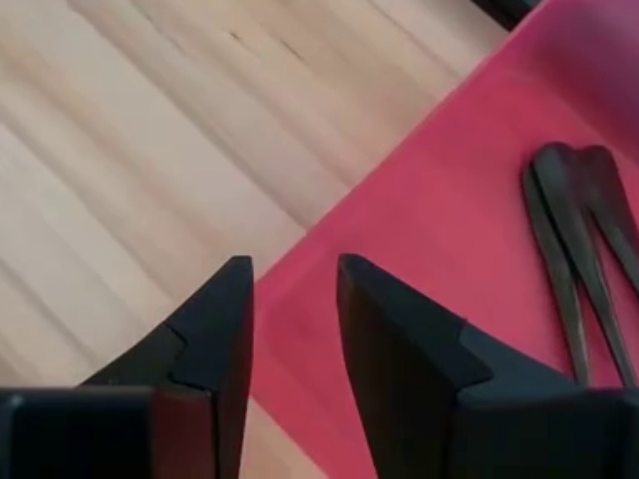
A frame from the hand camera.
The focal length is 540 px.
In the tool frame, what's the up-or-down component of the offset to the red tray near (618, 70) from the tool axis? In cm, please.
Up 2.3 cm
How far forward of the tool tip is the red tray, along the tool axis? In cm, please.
11.3 cm
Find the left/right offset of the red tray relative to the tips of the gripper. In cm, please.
Right 13.1 cm
